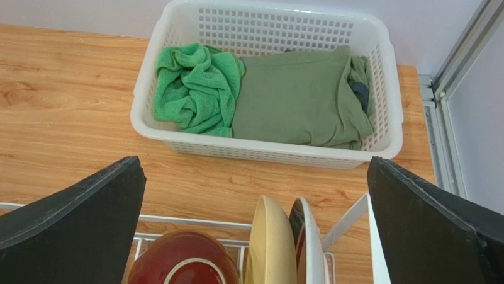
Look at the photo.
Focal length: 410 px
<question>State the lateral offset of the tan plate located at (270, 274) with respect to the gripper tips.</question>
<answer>Something like 0.9 centimeters to the right.</answer>
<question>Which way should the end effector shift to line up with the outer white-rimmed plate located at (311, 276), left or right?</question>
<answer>Going by the photo, right.</answer>
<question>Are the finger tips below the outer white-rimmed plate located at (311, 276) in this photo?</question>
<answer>No.</answer>
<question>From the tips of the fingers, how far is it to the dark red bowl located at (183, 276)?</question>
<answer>Around 26.4 centimeters, I'd say.</answer>
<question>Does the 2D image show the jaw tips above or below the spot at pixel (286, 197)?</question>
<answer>In the 2D image, the jaw tips are above the spot at pixel (286, 197).</answer>
